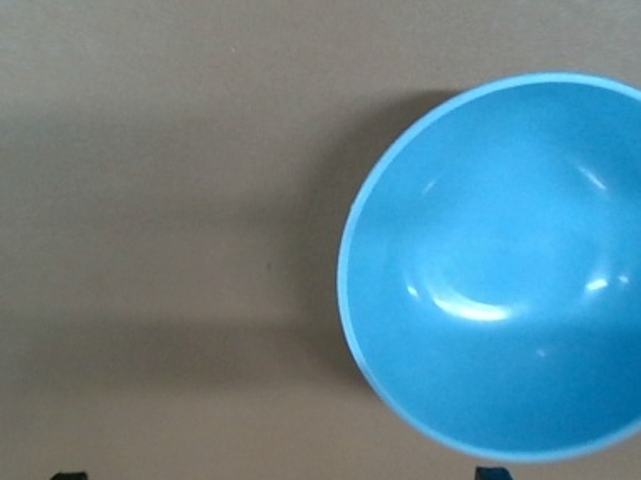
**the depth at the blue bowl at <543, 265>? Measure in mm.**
265

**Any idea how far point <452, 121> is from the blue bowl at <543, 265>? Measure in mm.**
81

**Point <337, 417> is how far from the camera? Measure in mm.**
290

